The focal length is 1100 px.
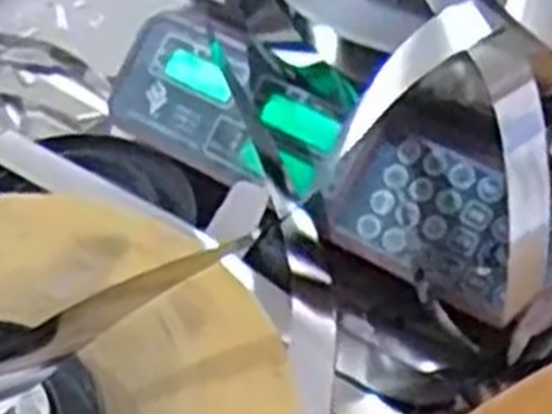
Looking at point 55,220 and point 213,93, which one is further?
point 213,93

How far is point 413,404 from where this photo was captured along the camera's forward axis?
2.018ft

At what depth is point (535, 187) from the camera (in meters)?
0.562

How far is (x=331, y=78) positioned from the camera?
0.692 meters

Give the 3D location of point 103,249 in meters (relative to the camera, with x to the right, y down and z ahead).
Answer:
(-0.103, 0.026, 0.653)

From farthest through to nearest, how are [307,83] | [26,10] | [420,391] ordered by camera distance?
[26,10]
[307,83]
[420,391]

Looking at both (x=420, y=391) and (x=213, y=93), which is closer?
(x=420, y=391)

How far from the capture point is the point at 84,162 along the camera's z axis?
76.3cm

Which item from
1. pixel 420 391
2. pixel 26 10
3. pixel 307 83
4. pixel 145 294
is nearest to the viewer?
pixel 145 294

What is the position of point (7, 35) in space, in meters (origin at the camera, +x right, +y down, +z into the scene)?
(-0.499, -0.320, 2.010)

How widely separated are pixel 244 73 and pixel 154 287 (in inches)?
8.63

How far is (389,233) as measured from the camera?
0.656 meters

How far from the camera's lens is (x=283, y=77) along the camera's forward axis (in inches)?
27.14

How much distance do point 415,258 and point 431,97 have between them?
94 mm

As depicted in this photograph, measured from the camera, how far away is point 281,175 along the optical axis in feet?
2.326

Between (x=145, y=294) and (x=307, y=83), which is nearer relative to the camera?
(x=145, y=294)

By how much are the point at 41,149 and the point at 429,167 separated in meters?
0.275

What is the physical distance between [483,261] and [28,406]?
0.264m

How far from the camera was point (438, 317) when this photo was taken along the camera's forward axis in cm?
65.1

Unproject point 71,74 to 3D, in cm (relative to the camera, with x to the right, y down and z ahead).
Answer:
(-36.6, -23.8, 194.9)

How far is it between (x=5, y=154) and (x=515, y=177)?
36.1 cm

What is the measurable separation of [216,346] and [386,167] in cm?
15.2

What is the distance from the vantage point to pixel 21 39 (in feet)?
6.594
